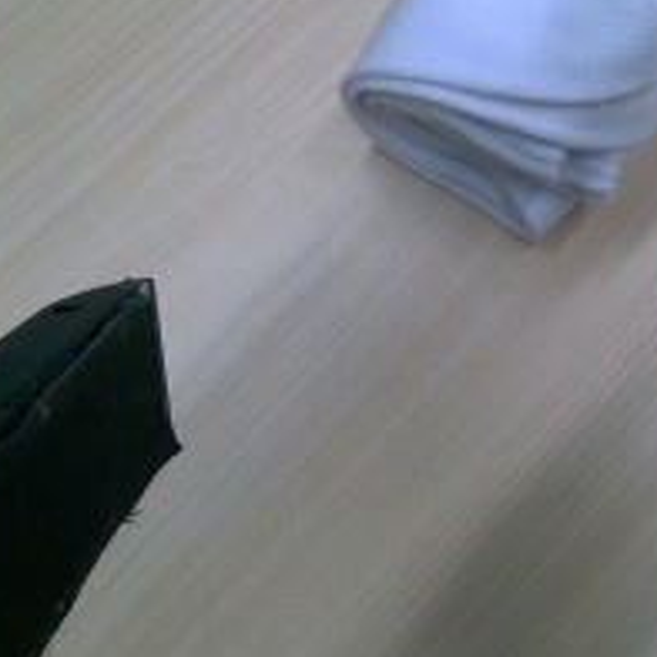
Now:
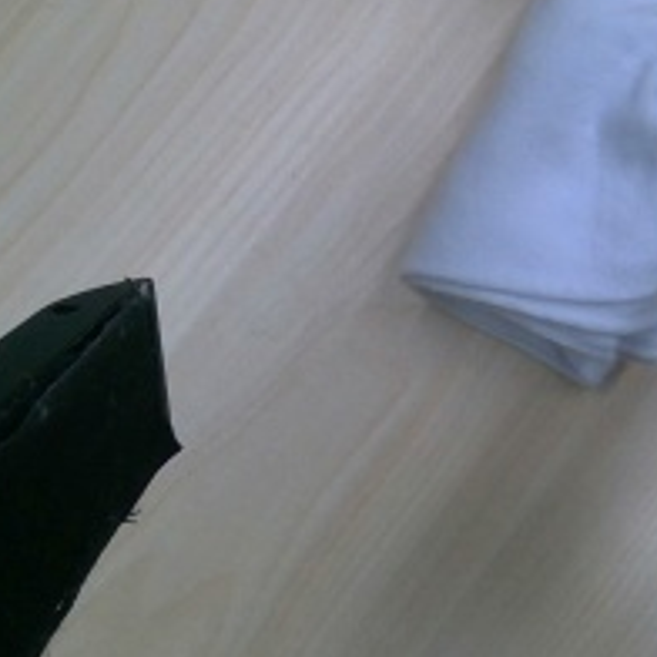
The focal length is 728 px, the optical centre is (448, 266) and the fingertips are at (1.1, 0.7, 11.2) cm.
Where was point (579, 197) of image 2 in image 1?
out of view
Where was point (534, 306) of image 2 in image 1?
[476, 105]
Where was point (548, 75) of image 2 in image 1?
out of view
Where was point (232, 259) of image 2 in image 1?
[174, 94]
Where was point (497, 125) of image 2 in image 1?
out of view
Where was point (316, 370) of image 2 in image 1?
[244, 208]
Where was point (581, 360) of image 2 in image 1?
[526, 196]
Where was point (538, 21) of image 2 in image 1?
out of view
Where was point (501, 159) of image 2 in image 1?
out of view
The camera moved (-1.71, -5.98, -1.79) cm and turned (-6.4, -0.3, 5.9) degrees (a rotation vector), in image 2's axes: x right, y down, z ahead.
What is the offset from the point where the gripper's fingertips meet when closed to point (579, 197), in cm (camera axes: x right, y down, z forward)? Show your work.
Match in image 1: out of view, so can't triangulate
Depth by eye ≈ 16.2 cm
Right of the camera = (x − centre x) × depth / focal length = (579 − 448) × 16.2 / 728 = 2.9 cm
Down from the camera = (y − centre y) × depth / focal length = (197 − 266) × 16.2 / 728 = -1.5 cm
From the fingertips = (right, down, depth) − fingertips = (2.9, -1.5, 16.2) − (1.1, 0.7, 11.2) = (1.8, -2.2, 5.0) cm
Between the fingers? no
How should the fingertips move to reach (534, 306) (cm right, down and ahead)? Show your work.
Match in image 1: (476, 105)
Lens distortion: small
With the camera's turn undone = (476, 105) rotated by (6.4, 0.3, -5.9) degrees = (459, 15)
Parallax in y = 15 − 306 = -291 px
Pixels from centre = 15 − 266 = -251 px
Depth = (focal length × move down − pixels from centre × move ahead) / parallax = (728 × (-5.98) − (-251) × (-1.79)) / (-291) = (-4353.44 − 449.29) / (-291) = -4802.73 / (-291) = 16.5 cm
Right of the camera = (x − centre x) × depth / focal length = (534 − 448) × 16.5 / 728 = 1.9 cm
Down from the camera = (y − centre y) × depth / focal length = (306 − 266) × 16.5 / 728 = 0.9 cm
From the fingertips = (right, down, depth) − fingertips = (1.9, 0.9, 16.5) − (1.1, 0.7, 11.2) = (0.8, 0.2, 5.3) cm
Between the fingers? no
